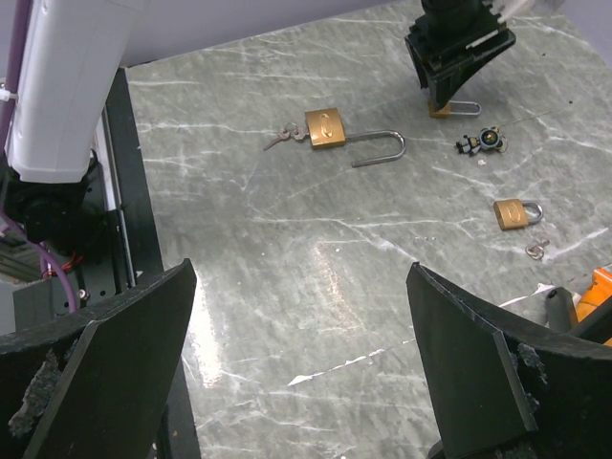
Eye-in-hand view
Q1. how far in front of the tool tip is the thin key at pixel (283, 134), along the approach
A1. 35.0 cm

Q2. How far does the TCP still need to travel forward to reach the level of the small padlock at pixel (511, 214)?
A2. 22.9 cm

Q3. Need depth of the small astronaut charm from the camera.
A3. 49.6 cm

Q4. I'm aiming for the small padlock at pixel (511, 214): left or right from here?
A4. right

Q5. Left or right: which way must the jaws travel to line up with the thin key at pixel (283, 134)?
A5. left

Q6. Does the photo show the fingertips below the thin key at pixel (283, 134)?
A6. yes

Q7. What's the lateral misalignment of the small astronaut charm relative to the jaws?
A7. 23.7 cm to the right

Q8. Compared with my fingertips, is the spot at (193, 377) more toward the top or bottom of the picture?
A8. bottom

